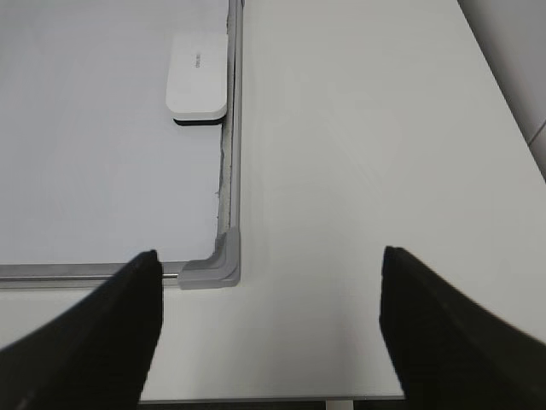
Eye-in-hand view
In three-dimensional space, how far apart are the spot at pixel <402, 226> and the eraser at <198, 74>? No need to be exact. Tell me briefly.
Just about 26 centimeters.
How far back from the lens is the eraser at <198, 74>? No need to be exact. Tell me briefly.
Close to 45 centimeters.
Which is more close to camera, the spot at pixel <159, 363> or the spot at pixel <403, 277>? Answer in a sentence.
Pretty sure it's the spot at pixel <403, 277>.
Camera-to-spot at pixel <402, 226> range? No need to be exact. Answer in a sentence.
It's 37 centimeters away.
